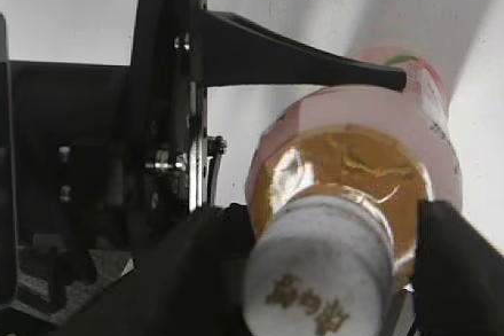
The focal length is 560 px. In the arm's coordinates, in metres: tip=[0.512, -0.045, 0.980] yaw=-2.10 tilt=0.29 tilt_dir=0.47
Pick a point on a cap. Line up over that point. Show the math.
Cap: pixel (321, 287)
Going straight down, the gripper lands at: (320, 244)
Offset right in the image ~ 0.004 m
Offset up in the image ~ 0.001 m
Image right, in the arm's axes = (cos(yaw), sin(yaw)) = (cos(-2.10), sin(-2.10)) = (-0.505, -0.863)
Image up, in the arm's axes = (-sin(yaw), cos(yaw)) = (0.863, -0.505)
Move = offset right * image right + offset up * image up = 0.004 * (-0.505, -0.863) + 0.001 * (0.863, -0.505) = (-0.001, -0.004) m
Target = tip + move = (0.512, -0.045) + (-0.001, -0.004) = (0.511, -0.049) m
Distance to move = sqrt((-0.001)**2 + (-0.004)**2) = 0.004 m
Already lined up (within 0.02 m)? 0.004 < 0.02, so yes
